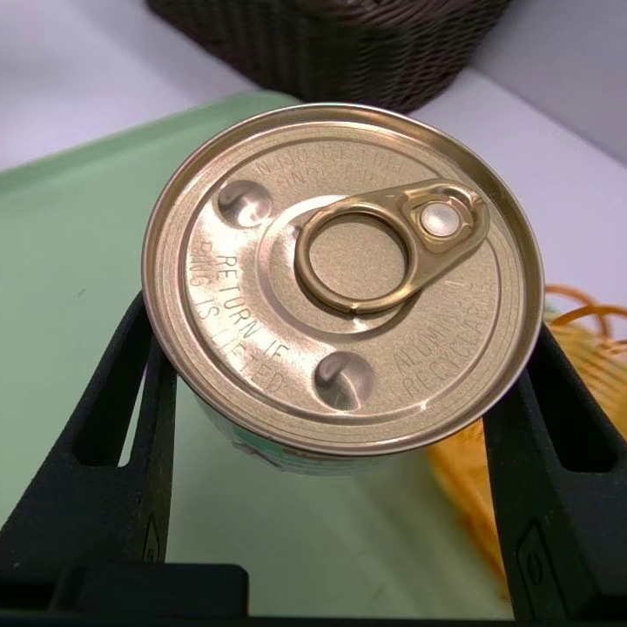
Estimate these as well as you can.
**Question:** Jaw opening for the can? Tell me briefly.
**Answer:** Just about 6.7 centimeters.

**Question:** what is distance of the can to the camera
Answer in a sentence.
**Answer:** I'd estimate 9.5 centimeters.

